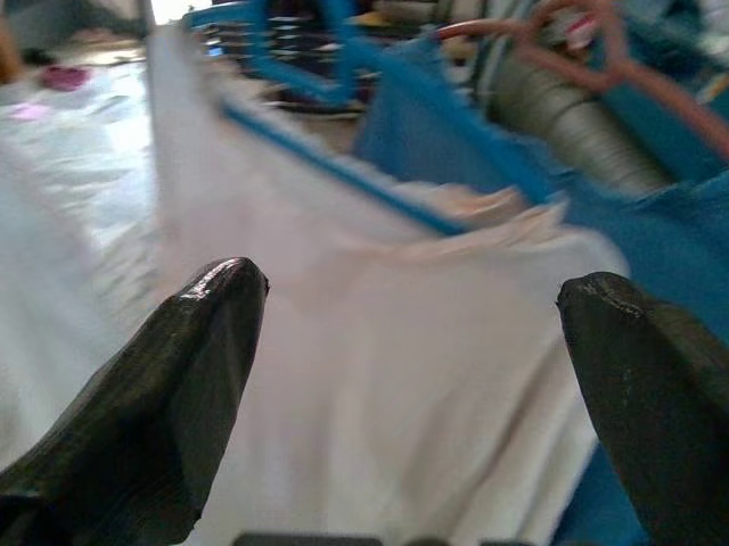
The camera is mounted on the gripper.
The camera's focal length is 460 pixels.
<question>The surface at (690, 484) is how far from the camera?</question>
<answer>The camera is 6.7 cm from the surface at (690, 484).</answer>
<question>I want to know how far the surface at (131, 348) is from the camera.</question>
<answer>I'd say 6.6 cm.</answer>
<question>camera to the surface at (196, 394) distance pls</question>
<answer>The camera is 6.8 cm from the surface at (196, 394).</answer>
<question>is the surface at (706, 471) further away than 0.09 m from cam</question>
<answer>No</answer>
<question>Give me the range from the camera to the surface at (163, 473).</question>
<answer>Roughly 6.3 cm.</answer>
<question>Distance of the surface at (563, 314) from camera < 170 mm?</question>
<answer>Yes</answer>
